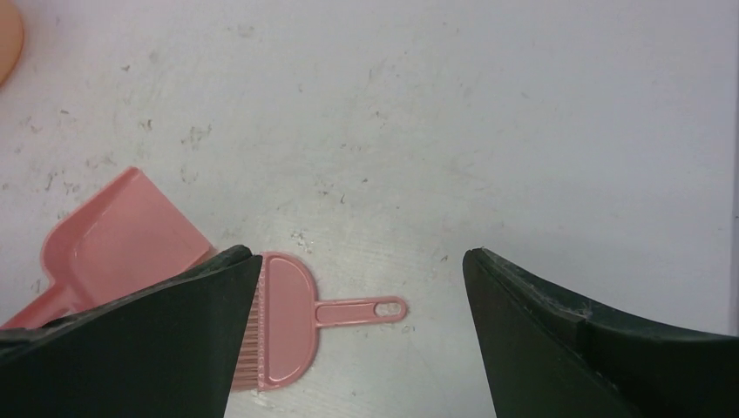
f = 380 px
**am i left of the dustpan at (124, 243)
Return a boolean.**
false

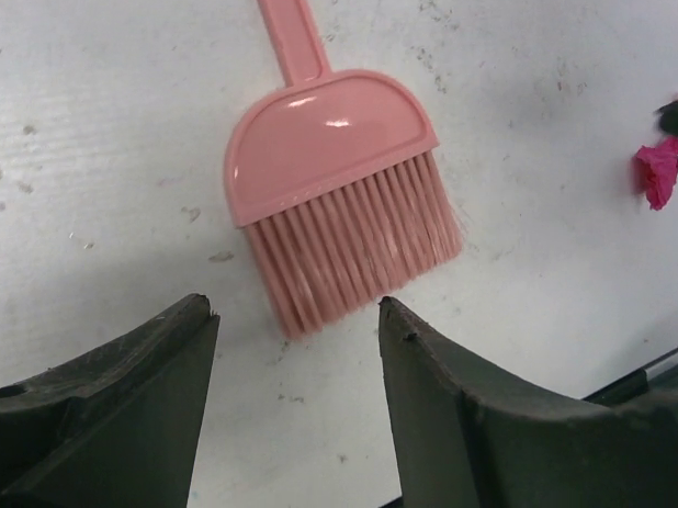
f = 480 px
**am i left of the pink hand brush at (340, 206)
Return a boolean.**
true

